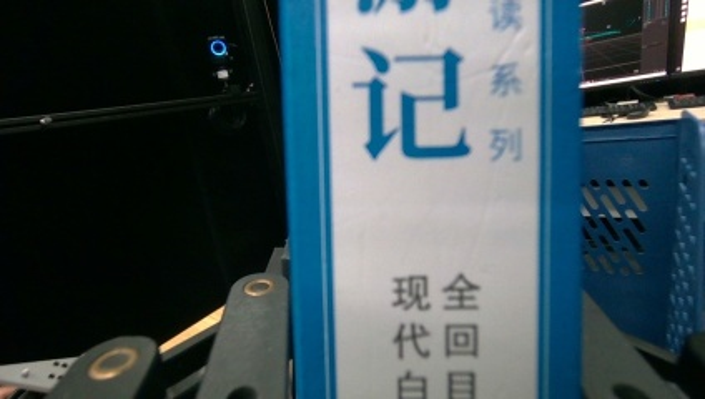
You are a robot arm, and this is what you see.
(1) Range to the spot at pixel (118, 105), in centimetres?
Solution: 113.2 cm
(2) Distance from the spot at pixel (118, 105) to the spot at pixel (73, 80), in centimetres?
Solution: 12.6 cm
(3) Can you tell me whether the spot at pixel (433, 270) or the spot at pixel (73, 80) is closer to the camera?
Solution: The spot at pixel (433, 270)
